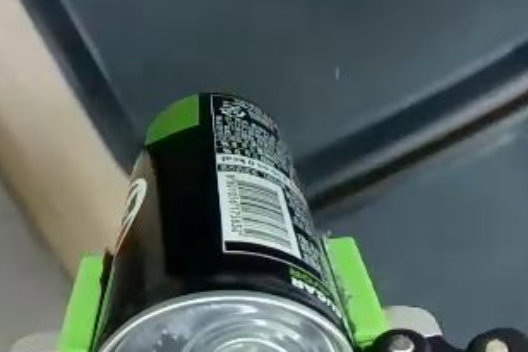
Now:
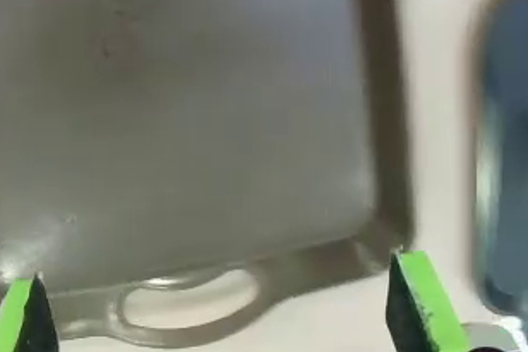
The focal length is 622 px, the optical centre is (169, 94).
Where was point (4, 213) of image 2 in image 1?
out of view
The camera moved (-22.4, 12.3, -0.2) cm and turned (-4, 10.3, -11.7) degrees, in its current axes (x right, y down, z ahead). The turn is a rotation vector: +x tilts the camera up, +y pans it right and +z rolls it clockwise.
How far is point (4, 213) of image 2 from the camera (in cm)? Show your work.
In image 1: out of view, so can't triangulate
Estimated depth ~ 36.7 cm
